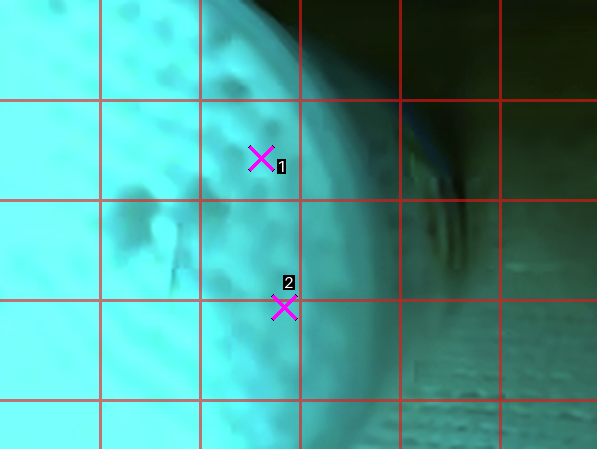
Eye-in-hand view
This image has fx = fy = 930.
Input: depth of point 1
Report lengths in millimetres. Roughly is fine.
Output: 96
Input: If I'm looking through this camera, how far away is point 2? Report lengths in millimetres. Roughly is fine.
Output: 96
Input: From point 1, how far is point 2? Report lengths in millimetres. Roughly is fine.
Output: 15
